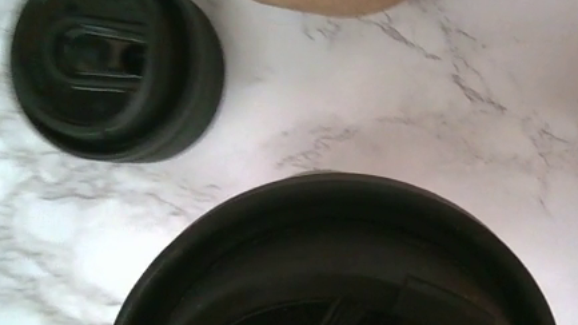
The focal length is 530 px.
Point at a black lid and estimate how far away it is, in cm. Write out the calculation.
Pixel: (119, 63)
Edges: (11, 60), (222, 60)
Size in the image = 222 - 11 = 211 px
Real size ≈ 9.0 cm
Depth = focal length · real size / size in the image = 530 · 9.0 / 211 = 22.6 cm
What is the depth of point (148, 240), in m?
0.278
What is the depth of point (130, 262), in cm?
28.1
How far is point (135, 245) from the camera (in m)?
0.280
